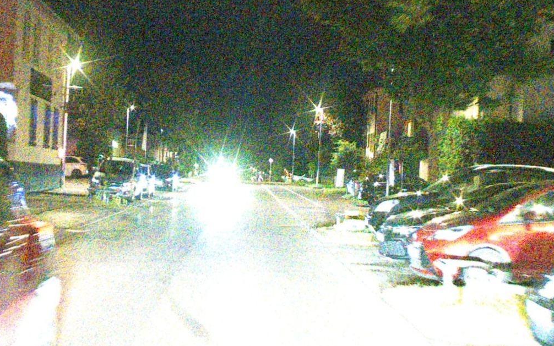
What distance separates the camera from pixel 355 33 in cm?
2074

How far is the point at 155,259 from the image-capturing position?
14840mm

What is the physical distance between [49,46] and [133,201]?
8616 millimetres

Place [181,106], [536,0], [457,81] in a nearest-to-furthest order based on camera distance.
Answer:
[536,0] < [457,81] < [181,106]

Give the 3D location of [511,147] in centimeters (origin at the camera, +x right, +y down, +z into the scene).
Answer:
(881, -90, 3347)

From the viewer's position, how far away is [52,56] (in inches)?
1564

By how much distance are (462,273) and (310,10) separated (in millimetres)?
12193

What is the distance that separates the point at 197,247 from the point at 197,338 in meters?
9.14

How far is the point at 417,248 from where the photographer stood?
12269 millimetres

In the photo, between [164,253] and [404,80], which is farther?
[404,80]

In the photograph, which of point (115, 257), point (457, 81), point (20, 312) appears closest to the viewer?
point (20, 312)

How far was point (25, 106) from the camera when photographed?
35.0 meters

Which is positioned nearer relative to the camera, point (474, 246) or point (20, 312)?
point (20, 312)

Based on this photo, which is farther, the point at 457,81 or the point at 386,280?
the point at 457,81

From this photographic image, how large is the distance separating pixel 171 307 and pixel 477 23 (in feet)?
39.1

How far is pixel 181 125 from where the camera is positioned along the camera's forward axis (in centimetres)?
5992

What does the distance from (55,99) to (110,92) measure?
32.8 feet

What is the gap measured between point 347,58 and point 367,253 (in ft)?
19.1

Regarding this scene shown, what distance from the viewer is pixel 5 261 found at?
4979mm

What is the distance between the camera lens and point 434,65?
19762 millimetres

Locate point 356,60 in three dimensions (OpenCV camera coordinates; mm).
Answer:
(1883, -2564, 21258)

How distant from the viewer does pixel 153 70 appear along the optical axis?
199 ft

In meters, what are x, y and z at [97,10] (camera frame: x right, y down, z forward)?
(-12.33, -10.62, 61.04)
